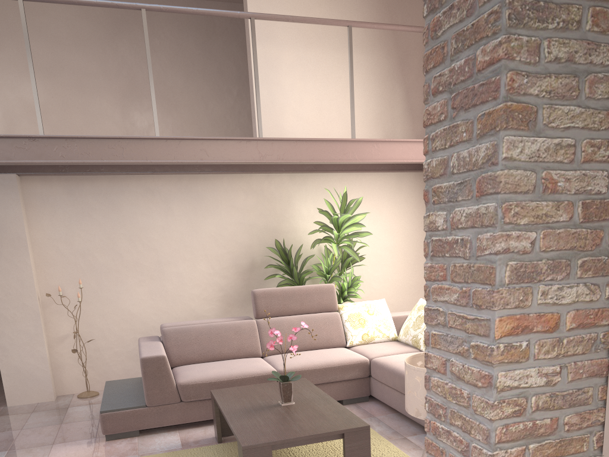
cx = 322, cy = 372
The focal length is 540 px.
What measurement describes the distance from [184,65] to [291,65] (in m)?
1.98

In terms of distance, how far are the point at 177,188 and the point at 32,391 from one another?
235 cm

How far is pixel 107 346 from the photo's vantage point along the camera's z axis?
5.31 metres

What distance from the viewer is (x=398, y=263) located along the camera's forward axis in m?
6.14

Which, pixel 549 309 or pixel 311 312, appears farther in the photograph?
pixel 311 312

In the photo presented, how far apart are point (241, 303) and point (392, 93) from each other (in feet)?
9.14

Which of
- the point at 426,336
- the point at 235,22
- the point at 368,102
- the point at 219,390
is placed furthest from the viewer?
the point at 235,22

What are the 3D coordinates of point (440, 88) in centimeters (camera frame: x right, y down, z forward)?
(35, -84, 159)

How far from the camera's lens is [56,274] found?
504 centimetres

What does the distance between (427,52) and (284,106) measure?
4.27m

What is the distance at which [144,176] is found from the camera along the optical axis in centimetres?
511

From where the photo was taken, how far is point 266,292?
4801mm

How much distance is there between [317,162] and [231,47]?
10.1 feet

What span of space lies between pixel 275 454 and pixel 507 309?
2.28 metres

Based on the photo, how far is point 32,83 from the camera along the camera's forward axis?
408 cm

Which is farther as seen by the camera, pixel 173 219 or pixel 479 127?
pixel 173 219

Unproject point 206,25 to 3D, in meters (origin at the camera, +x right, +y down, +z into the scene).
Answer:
(-1.43, -4.26, 6.63)

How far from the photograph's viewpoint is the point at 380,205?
5928mm

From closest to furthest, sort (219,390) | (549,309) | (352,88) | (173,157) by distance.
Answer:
(549,309) < (219,390) < (173,157) < (352,88)

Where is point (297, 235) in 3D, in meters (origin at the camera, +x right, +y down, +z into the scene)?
(-0.27, -1.44, 5.70)

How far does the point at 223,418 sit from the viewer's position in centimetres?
385

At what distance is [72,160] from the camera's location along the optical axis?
4250 mm

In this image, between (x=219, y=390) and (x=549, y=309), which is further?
(x=219, y=390)
